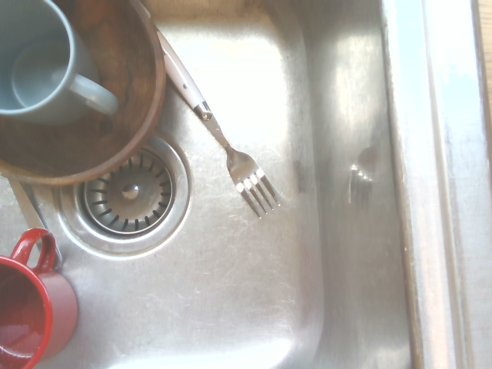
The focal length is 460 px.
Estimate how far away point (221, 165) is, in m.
0.41
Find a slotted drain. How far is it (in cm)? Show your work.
Location: (127, 201)
Edge pixels: (93, 220), (169, 176)
Span in the image = √((169 - 93)² + (220 - 176)²) = 88 px
Actual span ≈ 7.8 cm
Depth = focal length · actual span / span in the image = 460 · 7.8 / 88 = 40.8 cm
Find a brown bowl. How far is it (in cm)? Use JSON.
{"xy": [74, 153], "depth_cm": 39.8}
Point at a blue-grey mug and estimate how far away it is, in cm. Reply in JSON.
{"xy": [48, 71], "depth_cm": 39.6}
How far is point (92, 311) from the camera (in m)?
0.40
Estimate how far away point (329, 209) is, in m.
0.38
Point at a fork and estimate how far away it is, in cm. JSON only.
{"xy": [250, 180], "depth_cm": 41.1}
